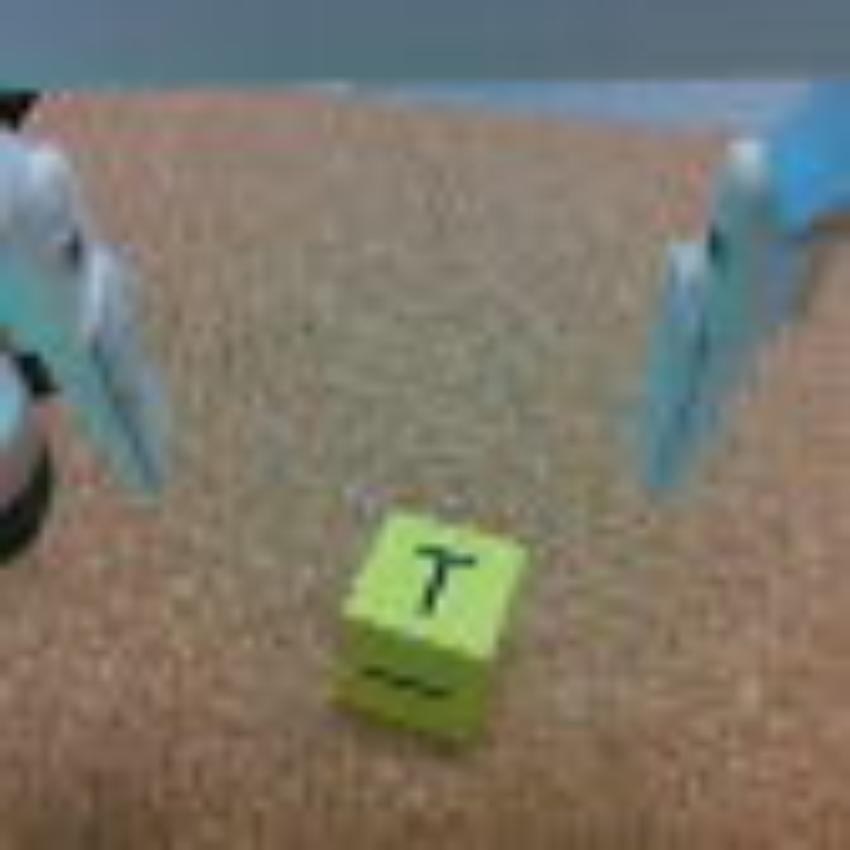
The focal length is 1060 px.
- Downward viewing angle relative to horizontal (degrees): 41
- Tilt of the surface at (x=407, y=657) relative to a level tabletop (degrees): 90
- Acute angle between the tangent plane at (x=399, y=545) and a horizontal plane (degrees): 2
